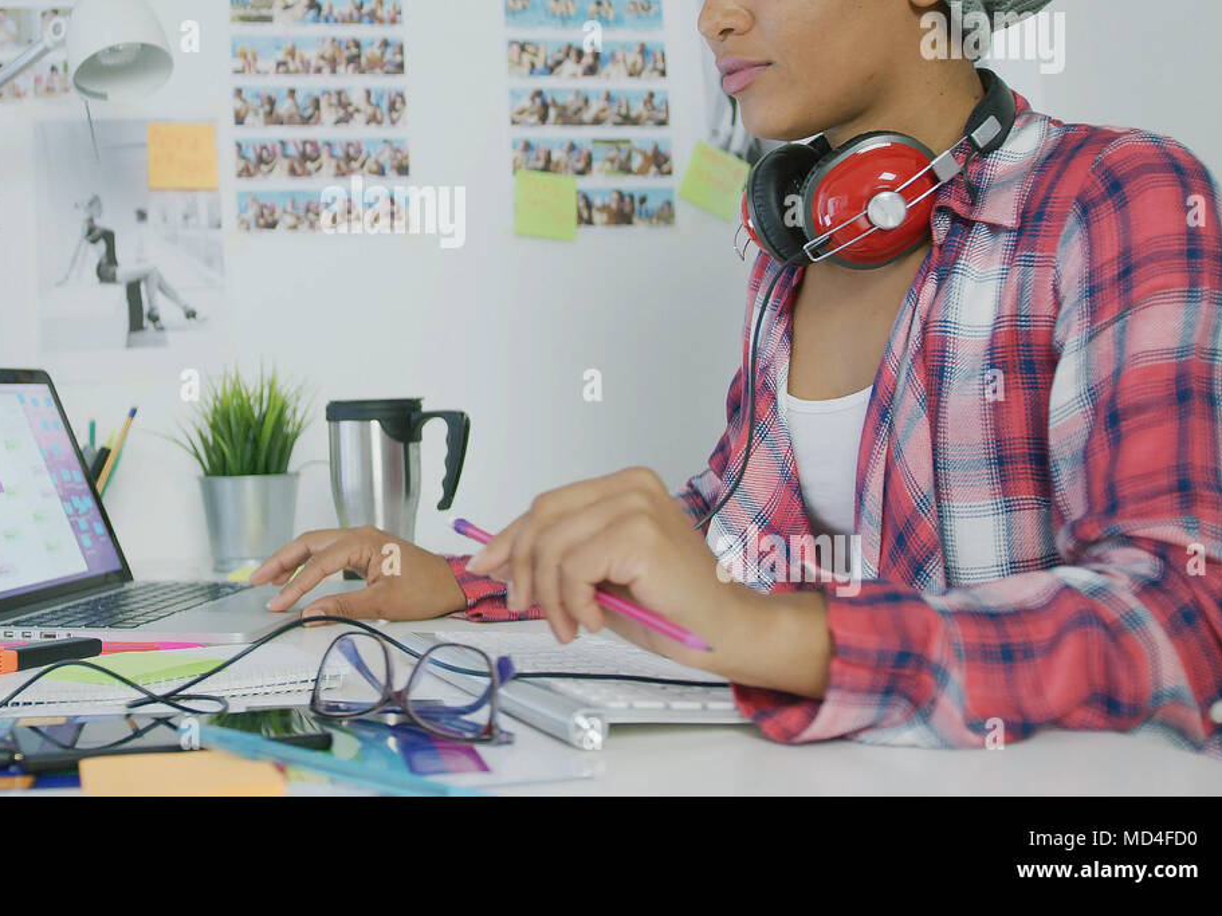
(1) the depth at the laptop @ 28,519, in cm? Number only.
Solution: 147.1
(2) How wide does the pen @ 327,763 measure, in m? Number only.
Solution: 0.011
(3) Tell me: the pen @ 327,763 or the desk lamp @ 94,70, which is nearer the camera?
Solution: pen
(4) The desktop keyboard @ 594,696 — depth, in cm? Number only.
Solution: 95.9
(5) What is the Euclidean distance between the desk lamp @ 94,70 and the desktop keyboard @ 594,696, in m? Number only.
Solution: 1.014
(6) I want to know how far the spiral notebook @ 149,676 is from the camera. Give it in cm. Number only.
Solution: 108.5
